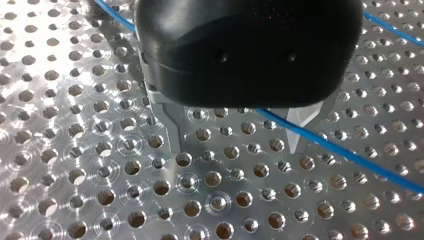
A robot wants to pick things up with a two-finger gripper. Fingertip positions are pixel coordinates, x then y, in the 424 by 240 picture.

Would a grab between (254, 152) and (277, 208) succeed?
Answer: No

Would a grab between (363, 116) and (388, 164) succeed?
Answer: No

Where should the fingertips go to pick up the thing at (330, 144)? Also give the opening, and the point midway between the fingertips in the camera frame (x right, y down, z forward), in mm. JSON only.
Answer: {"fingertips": [[303, 110], [329, 193]], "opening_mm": 53, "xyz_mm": [58, 12, 176]}

